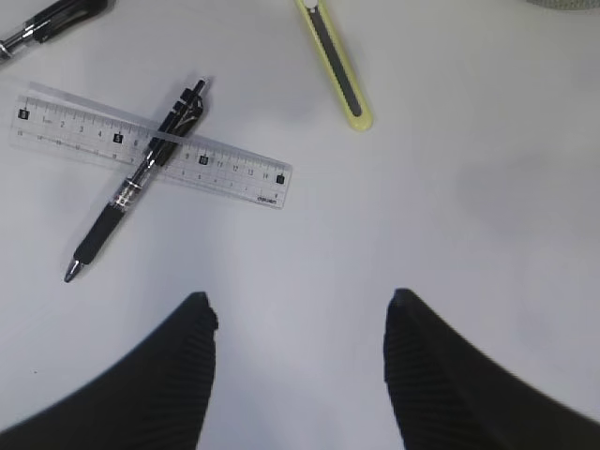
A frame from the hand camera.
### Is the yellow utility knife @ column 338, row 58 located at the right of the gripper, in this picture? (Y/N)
Y

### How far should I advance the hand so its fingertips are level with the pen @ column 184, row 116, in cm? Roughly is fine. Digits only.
18

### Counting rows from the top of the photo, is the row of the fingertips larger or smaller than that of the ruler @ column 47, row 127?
larger

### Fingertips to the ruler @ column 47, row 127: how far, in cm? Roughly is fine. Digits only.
21

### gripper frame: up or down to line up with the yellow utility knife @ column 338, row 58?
up

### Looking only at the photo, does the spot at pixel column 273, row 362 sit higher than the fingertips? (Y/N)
N

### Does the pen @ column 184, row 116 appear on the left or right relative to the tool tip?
left

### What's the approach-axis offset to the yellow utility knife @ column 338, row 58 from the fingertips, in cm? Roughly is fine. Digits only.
20

